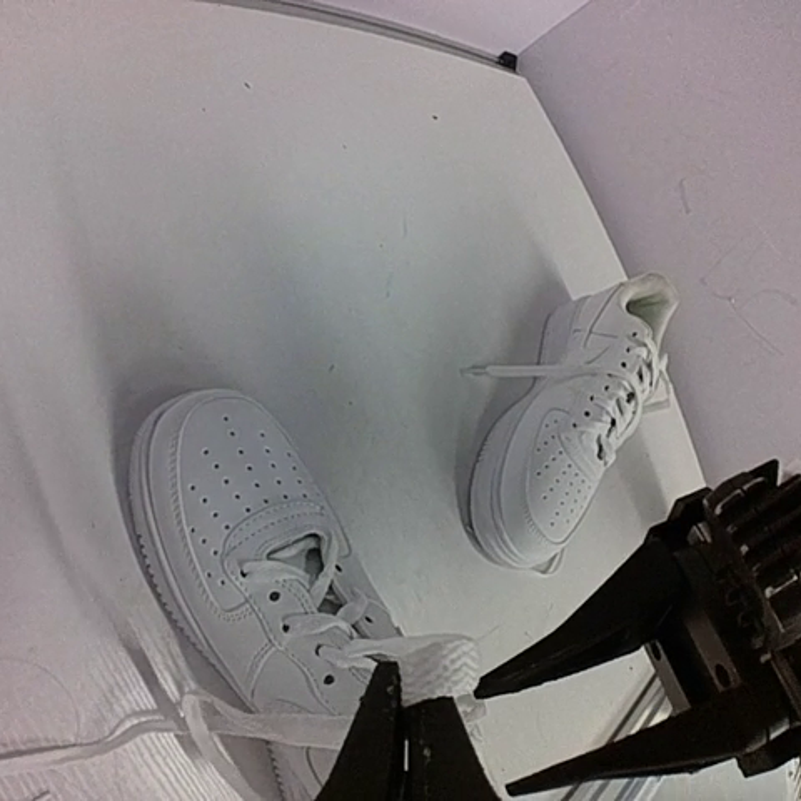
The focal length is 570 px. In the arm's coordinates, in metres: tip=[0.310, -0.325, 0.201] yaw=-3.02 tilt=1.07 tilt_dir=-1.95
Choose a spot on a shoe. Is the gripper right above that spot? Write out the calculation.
Shoe: pixel (551, 446)
Going straight down, the gripper lands at: (140, 637)
Error right in the picture ≈ 0.232 m
Error up in the picture ≈ 0.131 m
Picture right, in the arm's axes = (cos(yaw), sin(yaw)) = (cos(-3.02), sin(-3.02)) = (-0.993, -0.121)
Picture up, in the arm's axes = (-sin(yaw), cos(yaw)) = (0.121, -0.993)
Move = error right * picture right + error up * picture up = 0.232 * (-0.993, -0.121) + 0.131 * (0.121, -0.993) = (-0.215, -0.158) m
New position = tip + move = (0.310, -0.325) + (-0.215, -0.158) = (0.095, -0.483) m
Length of the move = sqrt((-0.215)^2 + (-0.158)^2) = 0.267 m
Lined up (within 0.02 m)? 0.267 >= 0.02, so no
